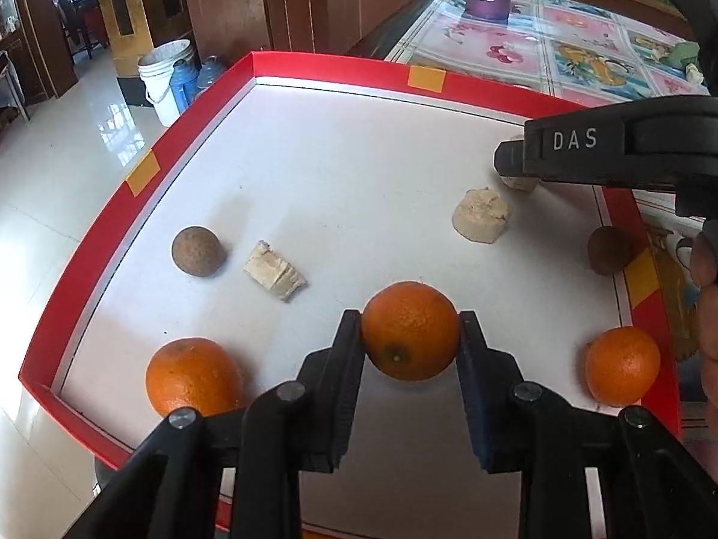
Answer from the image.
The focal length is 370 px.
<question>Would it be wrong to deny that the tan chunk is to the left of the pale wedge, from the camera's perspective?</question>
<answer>no</answer>
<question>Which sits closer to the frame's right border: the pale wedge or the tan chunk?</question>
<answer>the tan chunk</answer>
